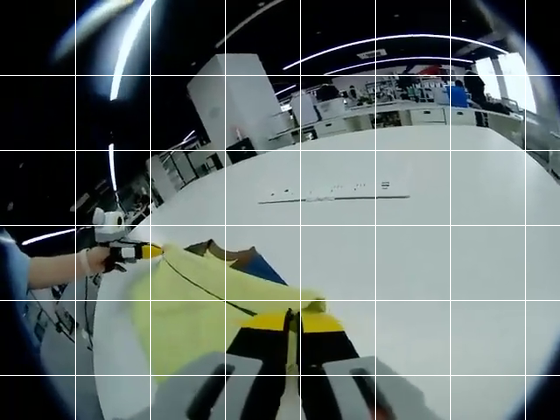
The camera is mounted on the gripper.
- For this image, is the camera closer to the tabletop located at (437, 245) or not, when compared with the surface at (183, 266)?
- Yes
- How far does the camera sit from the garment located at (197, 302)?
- Its depth is about 17.3 centimetres.
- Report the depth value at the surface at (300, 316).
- About 9.8 centimetres from the camera.
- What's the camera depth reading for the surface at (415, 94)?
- It's roughly 323.7 centimetres from the lens.
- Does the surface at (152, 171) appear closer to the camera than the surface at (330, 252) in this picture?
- No
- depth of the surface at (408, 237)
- Approximately 16.3 centimetres.
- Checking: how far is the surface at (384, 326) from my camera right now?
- I'd estimate 10.6 centimetres.
